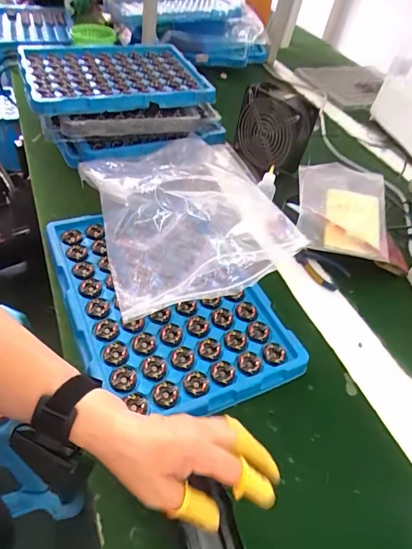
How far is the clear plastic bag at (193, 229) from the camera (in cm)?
65.0
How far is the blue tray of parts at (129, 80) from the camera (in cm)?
84.4
